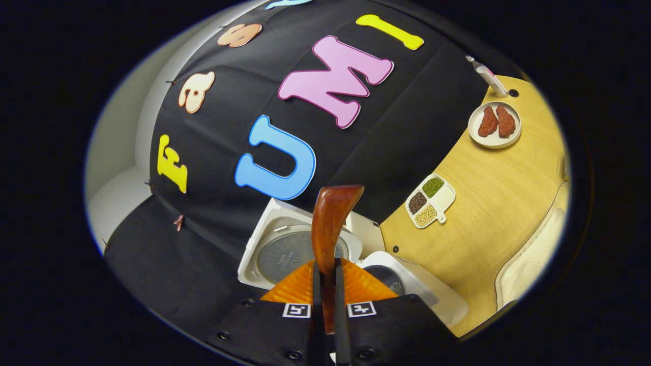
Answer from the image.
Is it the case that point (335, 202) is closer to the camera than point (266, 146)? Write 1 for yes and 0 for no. 1
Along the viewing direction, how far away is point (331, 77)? 42.5cm.
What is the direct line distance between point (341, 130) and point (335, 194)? 47.0cm.
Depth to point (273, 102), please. 48.2cm.
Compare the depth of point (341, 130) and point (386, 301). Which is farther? Point (341, 130).
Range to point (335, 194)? 10.1cm.
